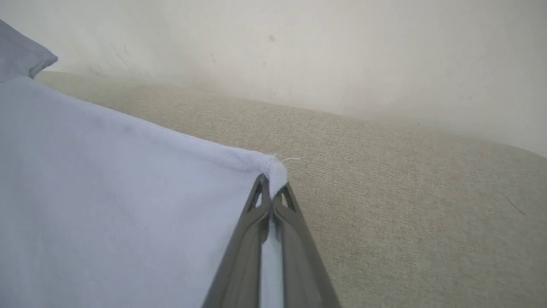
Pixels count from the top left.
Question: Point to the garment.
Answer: x=107, y=192

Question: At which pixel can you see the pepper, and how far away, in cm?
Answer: Not in this picture

